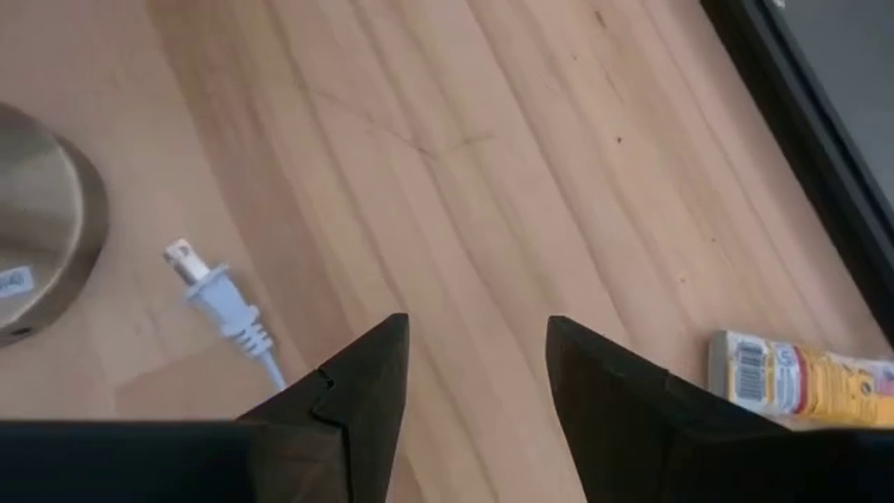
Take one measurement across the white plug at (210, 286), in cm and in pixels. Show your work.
Real size ≈ 5.7 cm
Edge pixels: (171, 245), (273, 351)
Apparent size = √((273 - 171)² + (351 - 245)²) = 147 px
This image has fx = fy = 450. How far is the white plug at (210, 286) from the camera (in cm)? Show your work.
Depth = focal length × real size / apparent size = 450 × 5.7 / 147 = 17.4 cm
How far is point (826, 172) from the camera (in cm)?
23.4
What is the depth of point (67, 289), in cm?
17.2
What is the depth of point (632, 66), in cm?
24.1
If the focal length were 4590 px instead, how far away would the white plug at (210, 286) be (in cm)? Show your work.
Depth = focal length × real size / apparent size = 4590 × 5.7 / 147 = 178.0 cm
